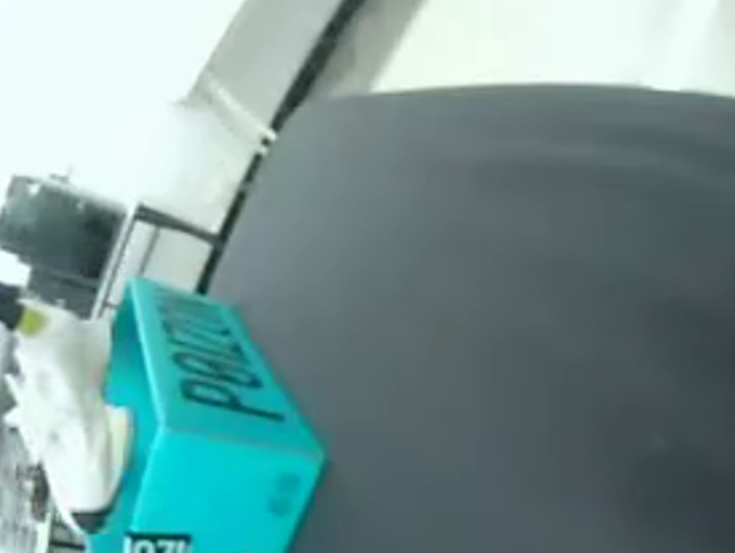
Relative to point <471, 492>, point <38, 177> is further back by 1985 millimetres.
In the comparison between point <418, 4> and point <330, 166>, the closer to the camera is point <330, 166>.
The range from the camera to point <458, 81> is 2011 millimetres.
